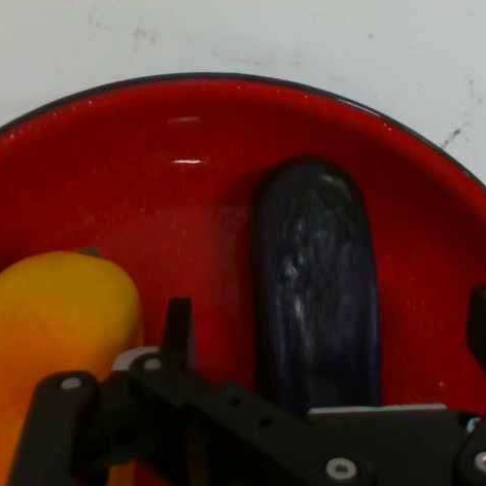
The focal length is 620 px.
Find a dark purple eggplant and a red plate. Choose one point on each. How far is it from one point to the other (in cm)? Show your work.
Dark purple eggplant: pixel (315, 269), depth ≈ 19.5 cm
Red plate: pixel (83, 167), depth ≈ 22.8 cm
Difference across the image ≈ 8.8 cm
Depth difference = 22.8 − 19.5 = 3.3 cm
Straight-line distance = √(difference across the image² + depth difference²) = √(8.8² + 3.3²) = 9.4 cm
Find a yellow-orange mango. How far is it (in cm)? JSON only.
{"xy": [22, 351], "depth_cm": 17.2}
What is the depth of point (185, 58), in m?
0.26
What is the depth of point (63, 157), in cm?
22.2
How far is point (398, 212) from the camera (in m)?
0.23
